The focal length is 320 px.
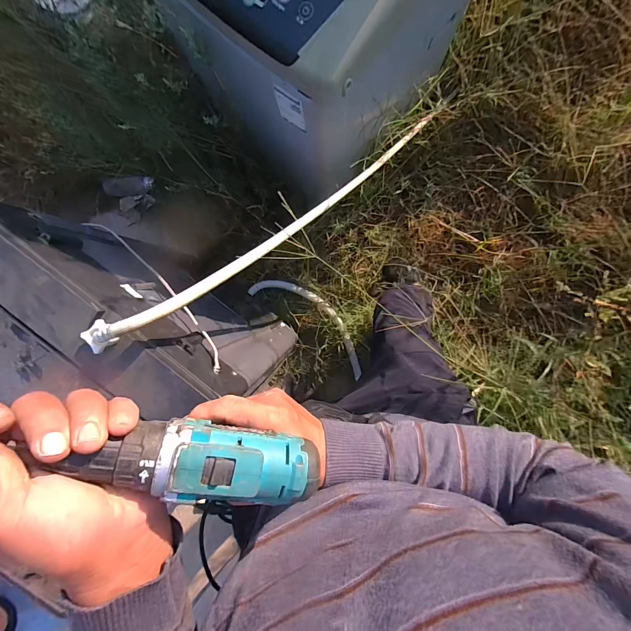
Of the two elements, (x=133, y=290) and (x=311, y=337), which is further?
(x=311, y=337)

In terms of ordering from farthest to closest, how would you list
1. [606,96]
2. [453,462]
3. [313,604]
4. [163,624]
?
[606,96]
[453,462]
[163,624]
[313,604]

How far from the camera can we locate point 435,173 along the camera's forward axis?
1263 mm

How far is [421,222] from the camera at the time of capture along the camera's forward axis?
127.3 centimetres

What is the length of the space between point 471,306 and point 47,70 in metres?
1.474

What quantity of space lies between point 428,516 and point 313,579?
98mm

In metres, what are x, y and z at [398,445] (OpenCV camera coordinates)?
(0.082, 0.130, 0.319)

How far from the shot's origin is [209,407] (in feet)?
0.895

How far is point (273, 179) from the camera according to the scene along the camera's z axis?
3.249 feet

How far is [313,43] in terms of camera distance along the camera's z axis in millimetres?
503

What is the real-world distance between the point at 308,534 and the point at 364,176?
0.835 metres

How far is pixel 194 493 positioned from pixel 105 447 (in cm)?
6.3

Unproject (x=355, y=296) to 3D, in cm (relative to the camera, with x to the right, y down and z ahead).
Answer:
(16.4, -8.0, 131.9)

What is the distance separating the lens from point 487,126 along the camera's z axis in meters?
1.197

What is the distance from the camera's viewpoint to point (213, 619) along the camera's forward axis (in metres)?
0.264

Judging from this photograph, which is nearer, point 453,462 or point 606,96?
point 453,462

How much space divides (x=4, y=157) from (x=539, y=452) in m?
2.103

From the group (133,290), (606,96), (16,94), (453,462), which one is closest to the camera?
(453,462)

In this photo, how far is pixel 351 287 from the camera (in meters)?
1.341

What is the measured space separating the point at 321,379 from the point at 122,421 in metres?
1.179

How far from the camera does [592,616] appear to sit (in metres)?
0.163

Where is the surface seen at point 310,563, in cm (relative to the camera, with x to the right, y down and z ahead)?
(-0.4, 19.6, 25.4)
